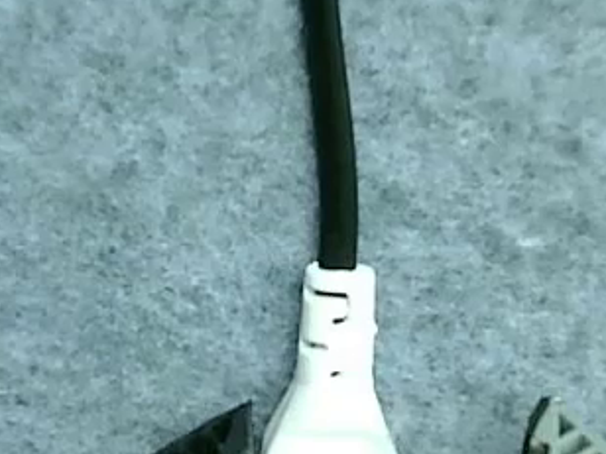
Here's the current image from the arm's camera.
If you measured straight from the white two-prong plug at 337,449 to point 593,24 with a ruler, what would you get (cm)? Return JSON.
=> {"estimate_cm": 6.4}
What's the distance from my viewpoint to point 69,280 (cm)? Return JSON.
=> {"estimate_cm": 12.2}
How far into the scene is point 555,150, counting from the camera (cm)? Return JSON.
=> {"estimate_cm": 11.9}
depth of the white two-prong plug at 337,449
Give it in cm. Return JSON.
=> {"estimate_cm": 12.0}
Report the depth value at point 126,91. Give it in cm. Return JSON.
=> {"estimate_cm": 11.6}
how far is point 555,150 from point 384,230 in real life
Give it in cm. Return JSON.
=> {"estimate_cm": 2.5}
